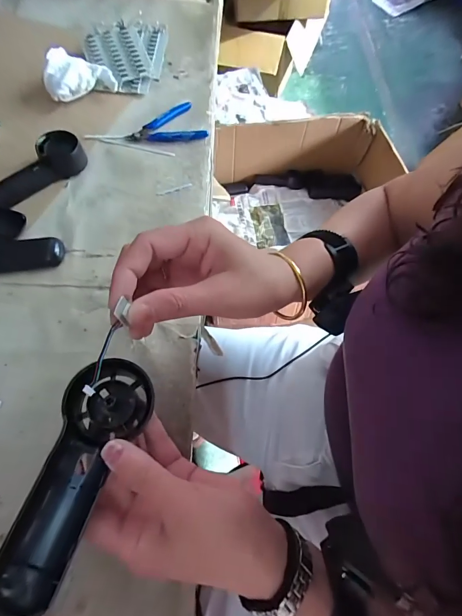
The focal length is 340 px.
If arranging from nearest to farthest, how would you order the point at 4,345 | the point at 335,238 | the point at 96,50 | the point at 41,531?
the point at 41,531
the point at 335,238
the point at 4,345
the point at 96,50

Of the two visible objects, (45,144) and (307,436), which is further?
(45,144)

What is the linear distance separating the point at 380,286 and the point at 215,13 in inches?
30.01

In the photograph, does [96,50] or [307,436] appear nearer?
[307,436]

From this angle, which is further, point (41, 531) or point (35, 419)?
point (35, 419)

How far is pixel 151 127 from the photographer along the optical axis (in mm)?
529

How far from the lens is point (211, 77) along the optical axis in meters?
0.601

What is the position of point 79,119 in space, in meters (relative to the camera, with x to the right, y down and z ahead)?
(-0.247, -0.307, 0.551)

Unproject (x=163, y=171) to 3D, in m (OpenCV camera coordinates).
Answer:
(-0.099, -0.202, 0.499)

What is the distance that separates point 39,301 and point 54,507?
0.249m

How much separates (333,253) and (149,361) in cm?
22.1

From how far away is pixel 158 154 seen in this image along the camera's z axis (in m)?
0.512

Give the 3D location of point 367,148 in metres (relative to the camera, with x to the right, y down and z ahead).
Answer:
(0.379, -0.442, 0.940)

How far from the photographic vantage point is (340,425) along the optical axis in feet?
1.080

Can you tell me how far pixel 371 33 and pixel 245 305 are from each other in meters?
2.517

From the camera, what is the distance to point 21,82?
58.8 centimetres

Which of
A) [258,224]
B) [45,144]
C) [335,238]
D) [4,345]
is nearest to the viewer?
[335,238]

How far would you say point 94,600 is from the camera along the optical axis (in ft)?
0.924

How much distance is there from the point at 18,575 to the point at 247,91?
137.0cm

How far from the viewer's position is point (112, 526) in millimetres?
222

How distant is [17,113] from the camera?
55.8 cm

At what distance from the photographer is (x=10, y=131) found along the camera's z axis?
0.524m

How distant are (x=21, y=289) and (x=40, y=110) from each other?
345 mm
